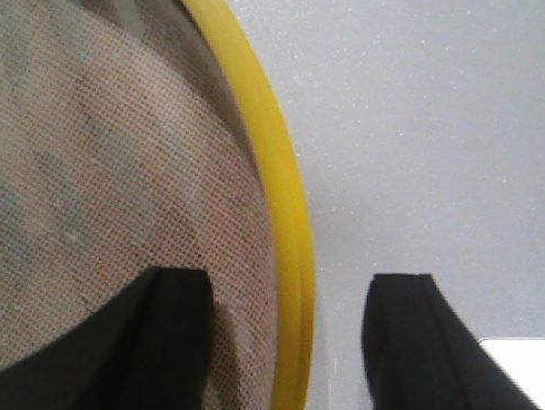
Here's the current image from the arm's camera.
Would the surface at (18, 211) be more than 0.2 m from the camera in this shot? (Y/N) N
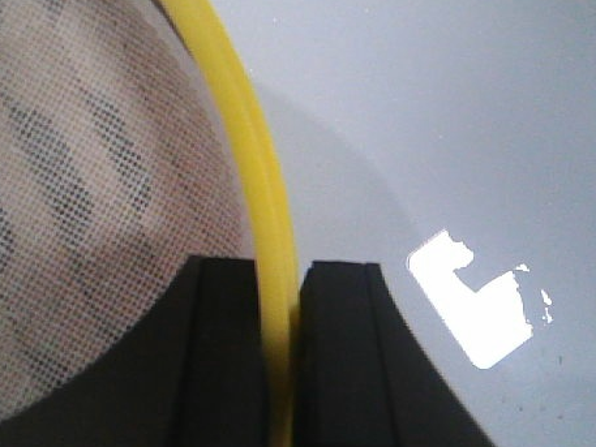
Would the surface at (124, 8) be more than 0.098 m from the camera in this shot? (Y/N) Y
